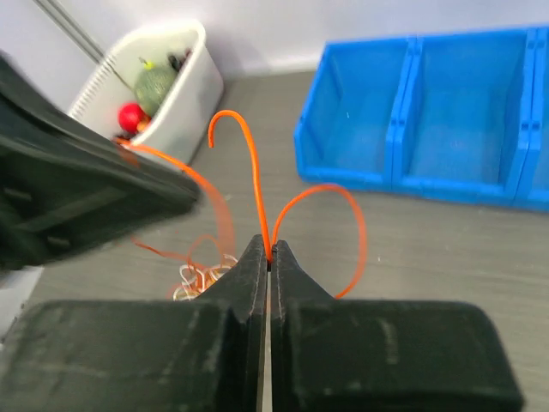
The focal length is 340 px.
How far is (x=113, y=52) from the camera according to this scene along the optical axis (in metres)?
0.786

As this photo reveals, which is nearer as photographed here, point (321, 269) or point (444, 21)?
point (321, 269)

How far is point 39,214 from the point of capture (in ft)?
0.523

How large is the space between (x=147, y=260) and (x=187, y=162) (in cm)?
22.0

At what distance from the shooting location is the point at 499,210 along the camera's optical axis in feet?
1.536

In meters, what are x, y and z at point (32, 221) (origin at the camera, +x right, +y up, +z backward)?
(-0.115, -0.008, -0.156)

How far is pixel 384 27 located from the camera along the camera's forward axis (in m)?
0.647

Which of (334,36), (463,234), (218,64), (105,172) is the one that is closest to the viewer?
(105,172)

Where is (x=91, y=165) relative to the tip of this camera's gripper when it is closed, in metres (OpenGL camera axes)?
(-0.080, 0.036, -0.001)

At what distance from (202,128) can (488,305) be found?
0.614 metres

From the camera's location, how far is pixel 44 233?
0.533 ft

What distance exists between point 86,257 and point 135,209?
26.03 inches

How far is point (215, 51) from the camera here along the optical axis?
810 mm

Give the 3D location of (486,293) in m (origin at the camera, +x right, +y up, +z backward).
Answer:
(0.273, -0.114, -0.430)

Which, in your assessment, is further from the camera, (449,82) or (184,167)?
(184,167)

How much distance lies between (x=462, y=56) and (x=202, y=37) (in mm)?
480

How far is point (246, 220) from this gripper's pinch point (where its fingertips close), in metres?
0.468

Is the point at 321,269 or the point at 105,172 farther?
the point at 321,269

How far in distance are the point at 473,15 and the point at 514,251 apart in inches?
16.63

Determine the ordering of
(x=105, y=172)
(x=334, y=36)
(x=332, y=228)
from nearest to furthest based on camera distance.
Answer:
(x=105, y=172) < (x=332, y=228) < (x=334, y=36)

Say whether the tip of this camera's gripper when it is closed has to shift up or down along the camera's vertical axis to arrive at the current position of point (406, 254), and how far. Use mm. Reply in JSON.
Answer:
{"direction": "down", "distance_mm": 53}

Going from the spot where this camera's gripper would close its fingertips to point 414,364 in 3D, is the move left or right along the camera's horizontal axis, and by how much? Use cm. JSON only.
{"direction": "right", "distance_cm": 1.6}

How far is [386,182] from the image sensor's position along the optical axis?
1.603ft

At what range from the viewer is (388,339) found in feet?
0.107

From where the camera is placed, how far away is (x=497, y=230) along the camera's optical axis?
1.503 feet

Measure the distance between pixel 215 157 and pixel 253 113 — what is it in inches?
5.03

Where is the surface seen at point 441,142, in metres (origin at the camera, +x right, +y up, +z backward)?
(0.269, 0.102, -0.543)
